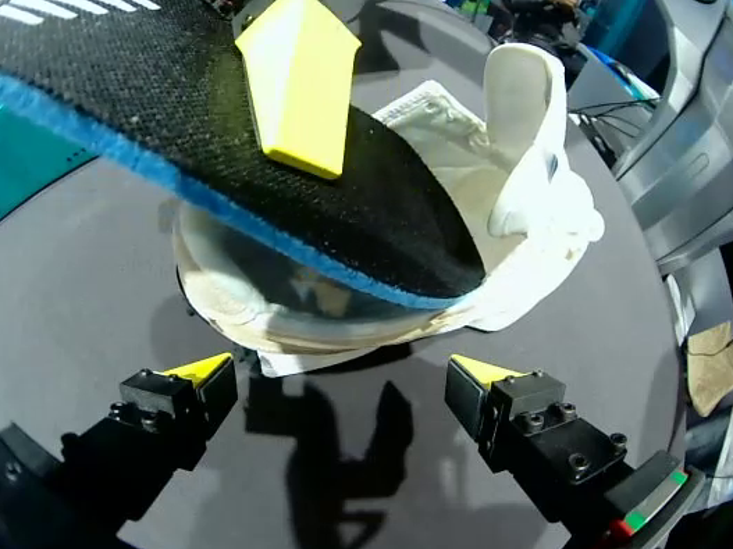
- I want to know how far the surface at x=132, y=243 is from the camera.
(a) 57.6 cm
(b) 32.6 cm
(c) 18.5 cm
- (c)
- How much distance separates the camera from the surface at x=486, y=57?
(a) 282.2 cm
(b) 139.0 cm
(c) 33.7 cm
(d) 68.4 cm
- (c)
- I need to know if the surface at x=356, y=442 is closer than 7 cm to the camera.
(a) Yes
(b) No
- (b)
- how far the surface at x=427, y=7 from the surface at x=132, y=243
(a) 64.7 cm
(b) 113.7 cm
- (a)
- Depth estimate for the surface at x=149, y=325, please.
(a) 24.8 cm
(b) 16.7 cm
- (b)
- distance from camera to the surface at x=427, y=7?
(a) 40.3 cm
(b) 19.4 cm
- (a)
